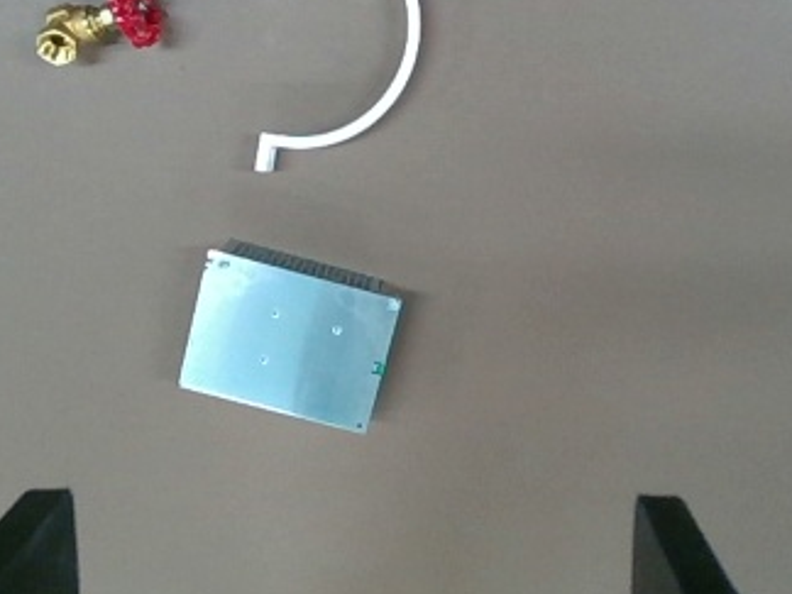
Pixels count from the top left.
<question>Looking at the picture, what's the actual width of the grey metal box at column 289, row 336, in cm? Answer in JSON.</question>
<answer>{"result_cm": 13.0}</answer>
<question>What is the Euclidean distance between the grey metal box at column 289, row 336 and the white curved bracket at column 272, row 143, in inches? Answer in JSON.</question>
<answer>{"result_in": 5.0}</answer>
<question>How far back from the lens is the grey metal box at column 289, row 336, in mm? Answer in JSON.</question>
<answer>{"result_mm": 625}</answer>
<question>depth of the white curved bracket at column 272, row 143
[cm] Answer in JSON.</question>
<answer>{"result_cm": 61.5}</answer>
